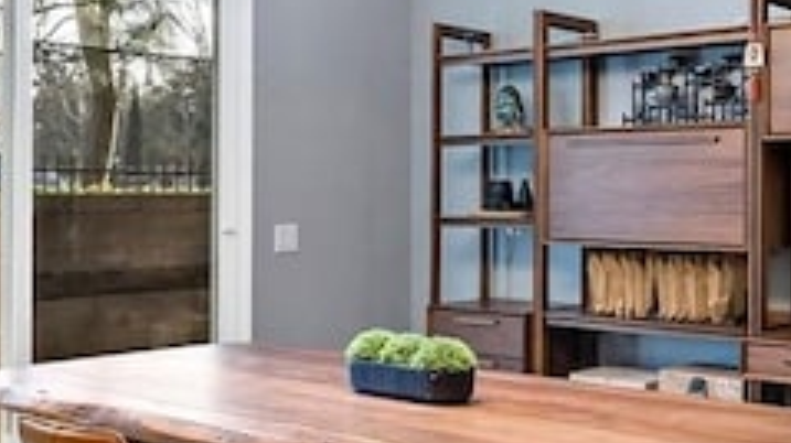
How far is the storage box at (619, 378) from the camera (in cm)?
428.7
